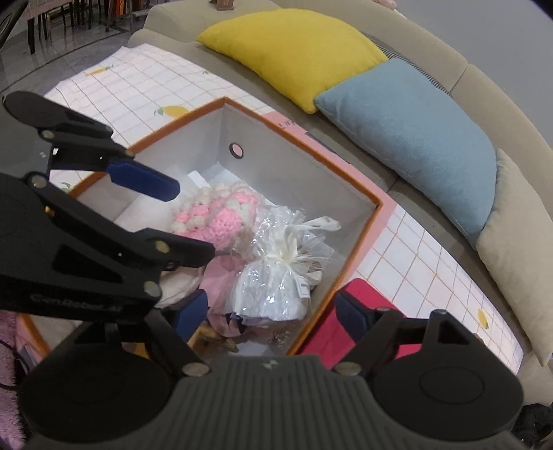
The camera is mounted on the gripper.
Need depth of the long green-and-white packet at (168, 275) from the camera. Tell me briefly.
I don't see the long green-and-white packet anywhere in the frame.
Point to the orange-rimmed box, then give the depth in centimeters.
(359, 239), 21.7 centimeters
